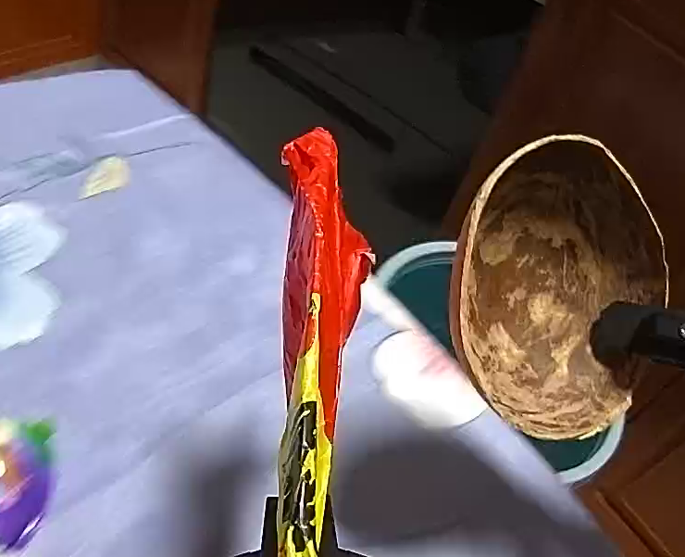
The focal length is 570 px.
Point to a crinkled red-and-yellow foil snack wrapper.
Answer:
(316, 319)

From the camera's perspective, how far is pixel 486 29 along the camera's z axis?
628 mm

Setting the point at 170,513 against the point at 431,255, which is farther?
the point at 431,255

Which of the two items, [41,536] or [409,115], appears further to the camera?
[409,115]

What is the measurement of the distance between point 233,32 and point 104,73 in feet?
1.82

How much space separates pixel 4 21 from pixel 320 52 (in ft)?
2.85

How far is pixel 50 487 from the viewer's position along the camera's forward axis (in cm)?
21.0

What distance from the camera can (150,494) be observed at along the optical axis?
0.22 meters

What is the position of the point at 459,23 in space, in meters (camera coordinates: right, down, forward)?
(0.148, -0.321, 0.651)

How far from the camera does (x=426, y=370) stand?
0.32 meters

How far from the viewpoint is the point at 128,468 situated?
228 millimetres

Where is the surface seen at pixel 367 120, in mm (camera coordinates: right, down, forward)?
(40, -237, 825)

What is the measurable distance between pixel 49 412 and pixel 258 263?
0.501 feet

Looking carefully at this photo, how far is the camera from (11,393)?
0.24 meters

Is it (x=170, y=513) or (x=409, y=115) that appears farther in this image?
(x=409, y=115)

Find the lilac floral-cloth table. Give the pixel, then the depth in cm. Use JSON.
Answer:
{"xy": [161, 365], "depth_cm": 27.2}

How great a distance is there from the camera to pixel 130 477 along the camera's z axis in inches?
8.89

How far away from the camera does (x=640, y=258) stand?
0.20m
